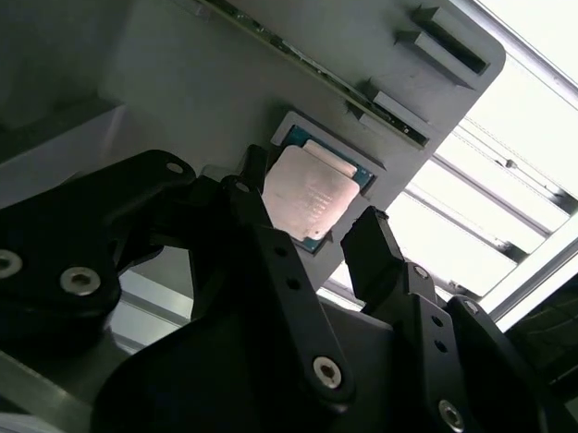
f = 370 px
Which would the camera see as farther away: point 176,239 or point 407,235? Point 407,235.
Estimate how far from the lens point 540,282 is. Approximately 23.1 centimeters.
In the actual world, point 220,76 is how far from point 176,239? Approximately 9.7 centimeters.
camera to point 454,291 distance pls Approximately 23.7 centimeters.
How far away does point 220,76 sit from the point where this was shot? Approximately 16.9 centimeters.
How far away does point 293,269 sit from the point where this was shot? Approximately 8.3 centimeters.
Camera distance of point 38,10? Approximately 15.6 centimeters.
